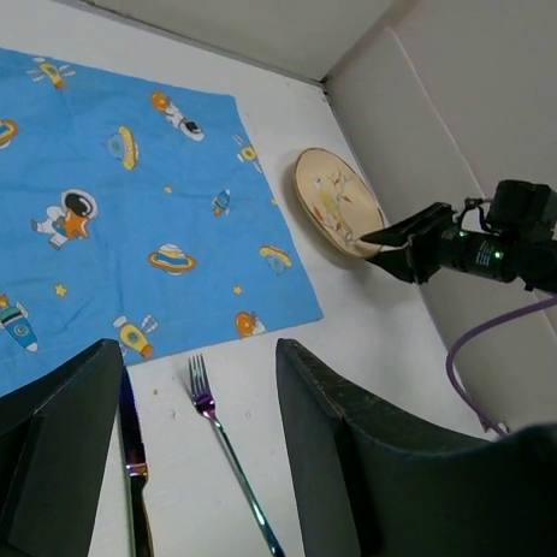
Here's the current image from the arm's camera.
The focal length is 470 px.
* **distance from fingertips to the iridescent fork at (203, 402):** 32 cm
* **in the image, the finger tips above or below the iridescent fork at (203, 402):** above
